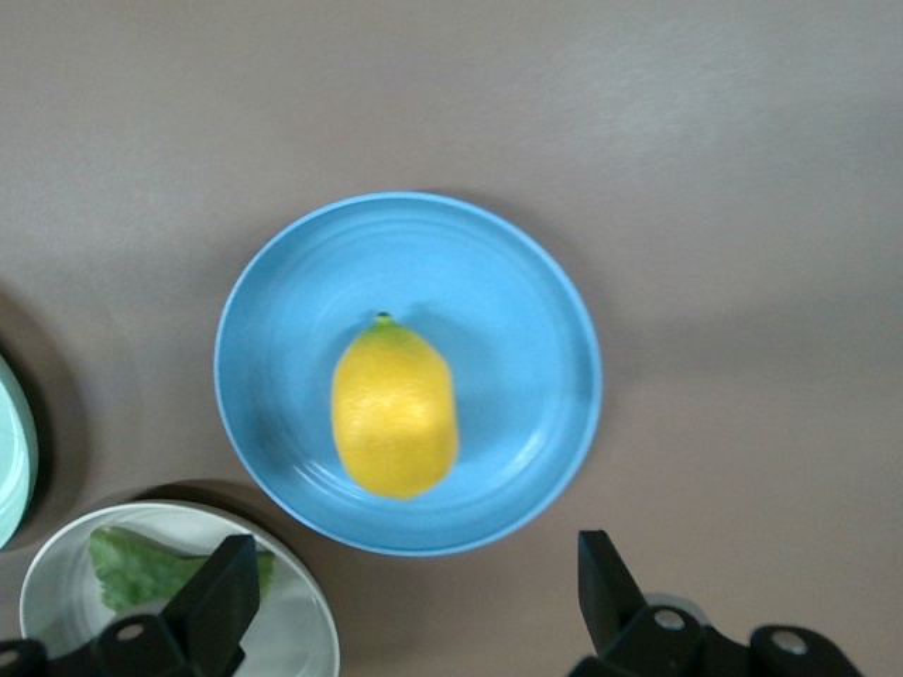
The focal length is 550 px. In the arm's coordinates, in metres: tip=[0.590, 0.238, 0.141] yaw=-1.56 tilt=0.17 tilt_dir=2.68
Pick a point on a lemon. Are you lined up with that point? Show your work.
Lemon: pixel (392, 394)
Going straight down, the gripper lands at: (444, 415)
Error right in the picture ≈ -0.022 m
Error up in the picture ≈ 0.013 m
Picture right, in the arm's axes = (cos(yaw), sin(yaw)) = (cos(-1.56), sin(-1.56)) = (0.011, -1.000)
Picture up, in the arm's axes = (-sin(yaw), cos(yaw)) = (1.000, 0.011)
Move = error right × picture right + error up × picture up = -0.022 × (0.011, -1.000) + 0.013 × (1.000, 0.011) = (0.013, 0.022) m
Target = tip + move = (0.590, 0.238) + (0.013, 0.022) = (0.603, 0.260) m
Distance to move = √(0.013² + 0.022²) = 0.026 m
Lined up (within 0.02 m)? 0.026 ≥ 0.02, so no
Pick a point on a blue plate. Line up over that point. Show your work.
Blue plate: pixel (438, 261)
Going straight down, the gripper lands at: (444, 415)
Error right in the picture ≈ -0.006 m
Error up in the picture ≈ 0.066 m
Picture right, in the arm's axes = (cos(yaw), sin(yaw)) = (cos(-1.56), sin(-1.56)) = (0.011, -1.000)
Picture up, in the arm's axes = (-sin(yaw), cos(yaw)) = (1.000, 0.011)
Move = error right × picture right + error up × picture up = -0.006 × (0.011, -1.000) + 0.066 × (1.000, 0.011) = (0.066, 0.007) m
Target = tip + move = (0.590, 0.238) + (0.066, 0.007) = (0.656, 0.245) m
Distance to move = √(0.066² + 0.007²) = 0.066 m
Already lined up (within 0.02 m)? 0.066 ≥ 0.02, so no
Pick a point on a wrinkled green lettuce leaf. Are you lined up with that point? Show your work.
Wrinkled green lettuce leaf: pixel (138, 571)
Going straight down, the gripper lands at: (444, 415)
Error right in the picture ≈ -0.187 m
Error up in the picture ≈ -0.116 m
Picture right, in the arm's axes = (cos(yaw), sin(yaw)) = (cos(-1.56), sin(-1.56)) = (0.011, -1.000)
Picture up, in the arm's axes = (-sin(yaw), cos(yaw)) = (1.000, 0.011)
Move = error right × picture right + error up × picture up = -0.187 × (0.011, -1.000) + (-0.116) × (1.000, 0.011) = (-0.118, 0.186) m
Target = tip + move = (0.590, 0.238) + (-0.118, 0.186) = (0.472, 0.424) m
Distance to move = √((-0.118)² + 0.186²) = 0.220 m
Lined up (within 0.02 m)? 0.220 ≥ 0.02, so no
